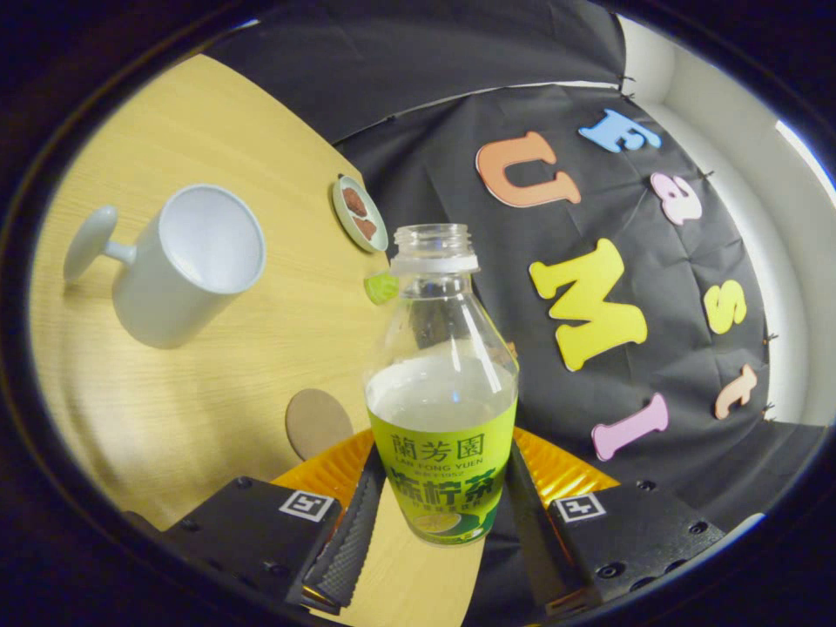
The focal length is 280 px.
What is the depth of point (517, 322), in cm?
72.9
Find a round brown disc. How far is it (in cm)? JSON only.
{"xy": [319, 423], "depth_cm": 28.6}
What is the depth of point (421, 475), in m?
0.102
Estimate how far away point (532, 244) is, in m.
0.719
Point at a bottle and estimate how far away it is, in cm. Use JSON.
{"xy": [442, 373], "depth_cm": 9.8}
